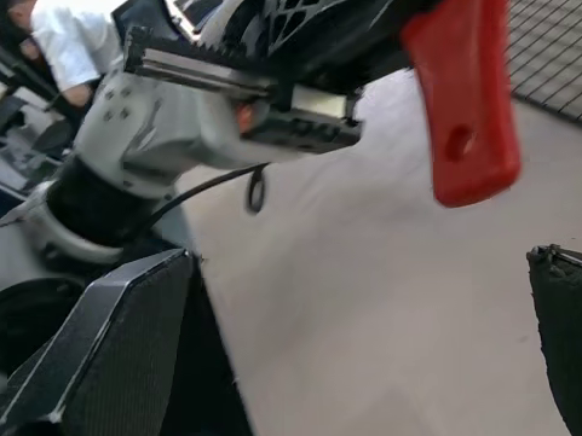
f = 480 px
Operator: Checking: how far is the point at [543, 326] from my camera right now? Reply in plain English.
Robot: The range from the camera to the point at [543, 326] is 3.6 in.
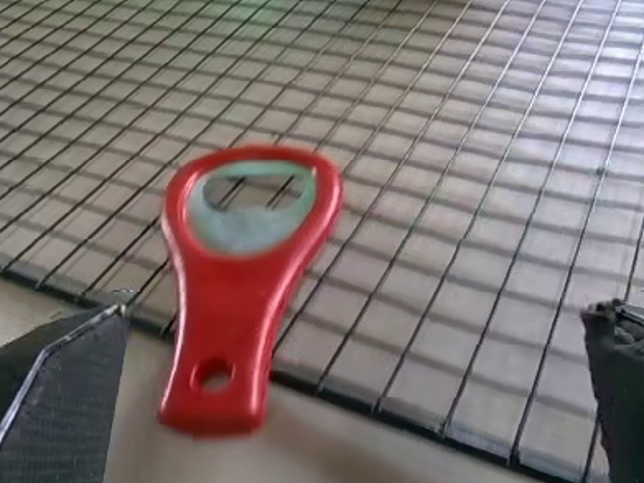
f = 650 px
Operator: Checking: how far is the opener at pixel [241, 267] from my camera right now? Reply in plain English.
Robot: The range from the camera to the opener at pixel [241, 267] is 5.6 in.
